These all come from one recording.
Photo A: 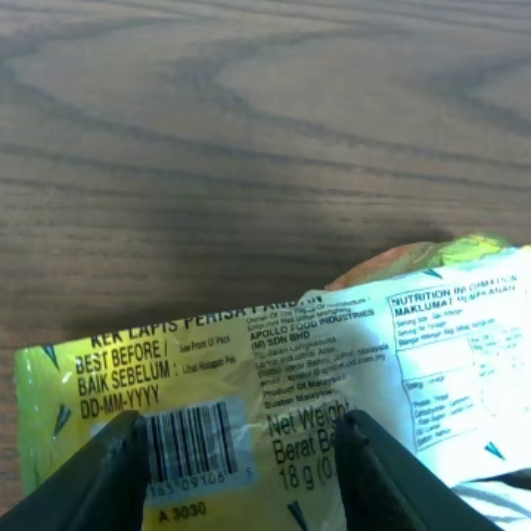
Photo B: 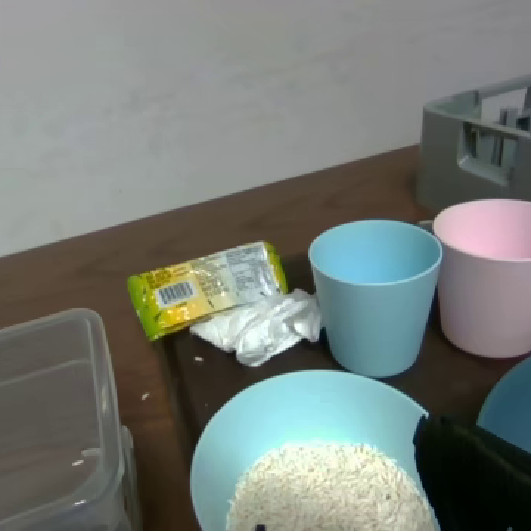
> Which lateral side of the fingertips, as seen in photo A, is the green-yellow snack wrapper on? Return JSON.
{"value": "right"}
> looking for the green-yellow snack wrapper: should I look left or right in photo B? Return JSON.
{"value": "left"}
